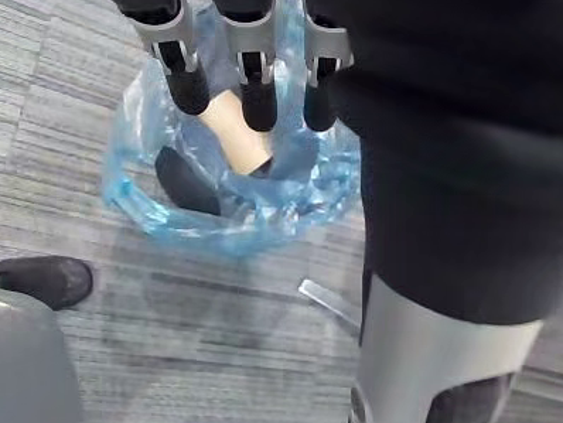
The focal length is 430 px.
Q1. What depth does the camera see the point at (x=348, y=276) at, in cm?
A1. Roughly 69.3 cm.

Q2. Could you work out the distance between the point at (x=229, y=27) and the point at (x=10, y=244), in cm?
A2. Roughly 52.4 cm.

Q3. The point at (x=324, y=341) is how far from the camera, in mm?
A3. Roughly 672 mm.

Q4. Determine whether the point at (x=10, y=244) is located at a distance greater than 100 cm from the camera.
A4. No.

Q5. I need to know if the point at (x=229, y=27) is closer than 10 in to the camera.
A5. Yes.

